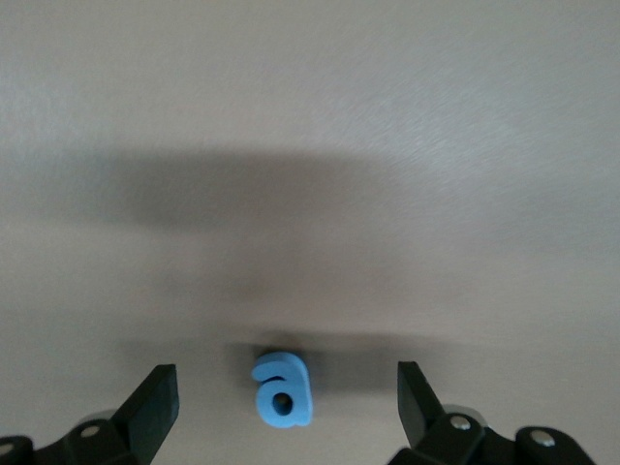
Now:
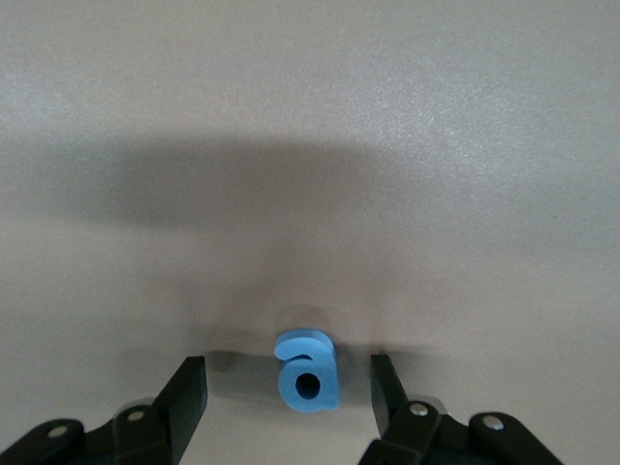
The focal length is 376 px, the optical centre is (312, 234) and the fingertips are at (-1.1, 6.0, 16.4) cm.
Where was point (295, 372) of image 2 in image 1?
[270, 392]
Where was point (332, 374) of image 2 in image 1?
[305, 392]
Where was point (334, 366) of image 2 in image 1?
[307, 384]
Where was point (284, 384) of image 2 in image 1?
[261, 401]
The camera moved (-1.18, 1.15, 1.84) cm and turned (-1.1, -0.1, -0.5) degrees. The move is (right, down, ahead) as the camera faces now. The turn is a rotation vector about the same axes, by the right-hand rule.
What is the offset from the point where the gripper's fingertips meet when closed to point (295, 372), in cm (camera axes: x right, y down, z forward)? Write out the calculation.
Match in image 1: (270, 392)
Lens distortion: small
Corrected for the turn = (270, 392) rotated by (1.1, 0.1, 0.5) degrees = (270, 383)
Parallax in x = 270 - 295 = -25 px
Pixels from centre = 270 - 312 = -42 px
Depth = (focal length × move right - pixels from centre × move ahead) / parallax = (376 × (-1.18) - (-42) × 1.84) / (-25) = (-443.68 - (-77.28)) / (-25) = -366.4 / (-25) = 14.7 cm
Right of the camera = (x - centre x) × depth / focal length = (295 - 312) × 14.7 / 376 = -0.7 cm
Down from the camera = (y - centre y) × depth / focal length = (372 - 234) × 14.7 / 376 = 5.4 cm
Offset = (right, down, depth) - fingertips = (-0.7, 5.4, 14.7) - (-1.1, 6.0, 16.4) = (0.4, -0.6, -1.7) cm
Between the fingers? yes
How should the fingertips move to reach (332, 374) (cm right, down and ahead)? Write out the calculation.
Match in image 1: (305, 392)
Lens distortion: small
Corrected for the turn = (305, 392) rotated by (1.1, 0.1, 0.5) degrees = (304, 384)
Parallax in x = 304 - 332 = -28 px
Pixels from centre = 304 - 312 = -8 px
Depth = (focal length × move right - pixels from centre × move ahead) / parallax = (376 × (-1.18) - (-8) × 1.84) / (-28) = (-443.68 - (-14.72)) / (-28) = -428.96 / (-28) = 15.3 cm
Right of the camera = (x - centre x) × depth / focal length = (332 - 312) × 15.3 / 376 = 0.8 cm
Down from the camera = (y - centre y) × depth / focal length = (374 - 234) × 15.3 / 376 = 5.7 cm
Offset = (right, down, depth) - fingertips = (0.8, 5.7, 15.3) - (-1.1, 6.0, 16.4) = (1.9, -0.3, -1.1) cm
Between the fingers? yes
